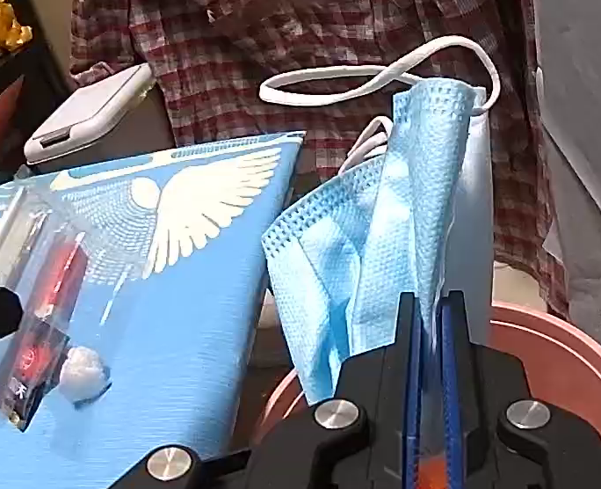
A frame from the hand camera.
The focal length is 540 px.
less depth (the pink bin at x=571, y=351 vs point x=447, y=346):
Point x=447, y=346.
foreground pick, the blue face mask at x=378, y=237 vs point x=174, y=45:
The blue face mask at x=378, y=237.
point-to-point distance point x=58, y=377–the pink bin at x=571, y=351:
0.377 m.
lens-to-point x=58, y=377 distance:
0.390 m.
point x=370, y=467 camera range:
0.075 m.
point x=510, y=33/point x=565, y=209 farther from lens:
Point x=510, y=33.
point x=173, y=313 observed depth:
0.397 m.
